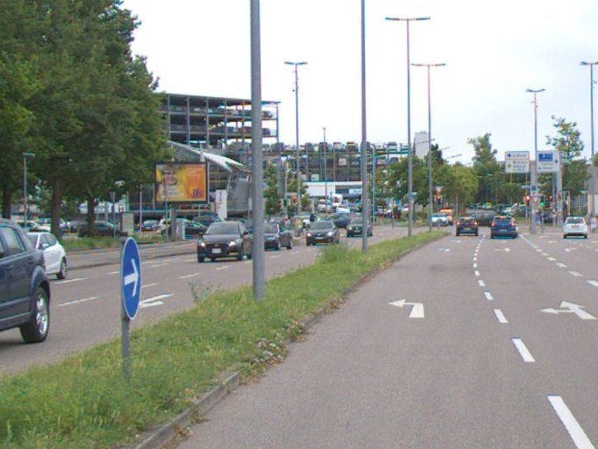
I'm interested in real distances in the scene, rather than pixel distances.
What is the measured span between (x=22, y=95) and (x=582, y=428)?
56.6 meters

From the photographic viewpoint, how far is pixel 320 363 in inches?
581

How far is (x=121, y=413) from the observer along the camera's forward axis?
30.0ft

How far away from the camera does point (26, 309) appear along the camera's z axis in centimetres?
1732

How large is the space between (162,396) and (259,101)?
12848 mm

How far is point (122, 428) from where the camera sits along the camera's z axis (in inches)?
356

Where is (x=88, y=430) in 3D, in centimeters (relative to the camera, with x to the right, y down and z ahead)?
(-128, 122, 886)

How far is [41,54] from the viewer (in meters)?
75.4

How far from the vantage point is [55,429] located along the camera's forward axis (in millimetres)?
8809

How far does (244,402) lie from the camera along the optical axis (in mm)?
11624

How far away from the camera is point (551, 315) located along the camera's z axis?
73.7 ft

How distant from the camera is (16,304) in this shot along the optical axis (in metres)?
16.9

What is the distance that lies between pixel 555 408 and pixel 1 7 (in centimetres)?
6456

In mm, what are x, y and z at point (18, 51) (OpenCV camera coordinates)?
(-13961, -8323, 72707)

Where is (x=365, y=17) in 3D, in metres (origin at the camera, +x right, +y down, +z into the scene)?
(2.39, -7.07, 49.85)

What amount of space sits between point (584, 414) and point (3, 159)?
225ft
